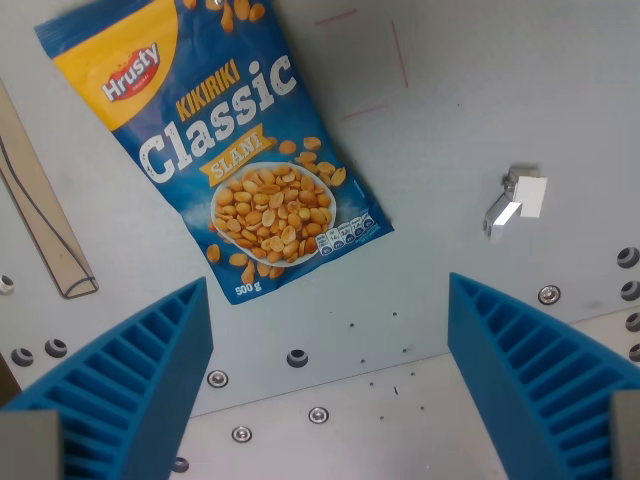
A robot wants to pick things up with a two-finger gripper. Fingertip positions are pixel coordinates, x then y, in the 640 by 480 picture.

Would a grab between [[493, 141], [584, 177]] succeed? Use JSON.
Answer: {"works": false, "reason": "slips"}

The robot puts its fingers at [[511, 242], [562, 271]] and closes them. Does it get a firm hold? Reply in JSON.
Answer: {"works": false, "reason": "misses"}

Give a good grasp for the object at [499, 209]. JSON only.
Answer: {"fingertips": [[485, 193], [543, 217]]}

